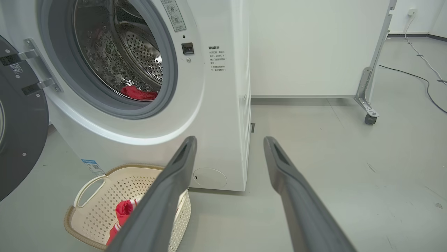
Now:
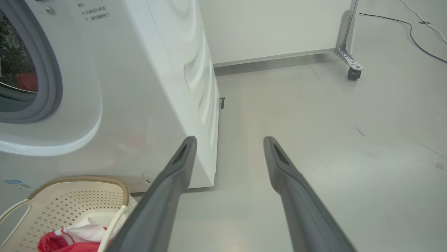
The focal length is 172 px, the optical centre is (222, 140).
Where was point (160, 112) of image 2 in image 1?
[229, 127]
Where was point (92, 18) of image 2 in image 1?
[215, 70]
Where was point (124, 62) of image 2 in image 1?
[221, 94]
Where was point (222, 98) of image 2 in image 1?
[253, 124]
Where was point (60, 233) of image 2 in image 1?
[134, 202]
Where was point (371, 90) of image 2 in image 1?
[384, 135]
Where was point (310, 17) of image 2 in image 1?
[336, 69]
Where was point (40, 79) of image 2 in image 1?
[159, 94]
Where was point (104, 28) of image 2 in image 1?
[219, 75]
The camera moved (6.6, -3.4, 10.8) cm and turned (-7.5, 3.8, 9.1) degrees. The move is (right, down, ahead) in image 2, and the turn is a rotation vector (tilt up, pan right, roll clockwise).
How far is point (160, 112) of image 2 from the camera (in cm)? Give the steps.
Match in image 1: (229, 127)
Lens distortion: small
Corrected for the turn = (229, 127) rotated by (7.5, -3.8, -9.1) degrees = (214, 104)
Shift in x = 214 - 160 = 54 px
Pixels from centre = 214 - 222 = -8 px
Depth = (focal length × move right - pixels from centre × move ahead) / shift = (172 × 6.6 - (-8) × 10.8) / 54 = (1135.2 - (-86.4)) / 54 = 1221.6 / 54 = 22.6 cm
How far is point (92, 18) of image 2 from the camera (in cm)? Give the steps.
Match in image 1: (215, 70)
Lens distortion: small
Corrected for the turn = (215, 70) rotated by (7.5, -3.8, -9.1) degrees = (189, 45)
Shift in x = 189 - 92 = 97 px
Pixels from centre = 189 - 222 = -33 px
Depth = (focal length × move right - pixels from centre × move ahead) / shift = (172 × 6.6 - (-33) × 10.8) / 97 = (1135.2 - (-356.4)) / 97 = 1491.6 / 97 = 15.4 cm
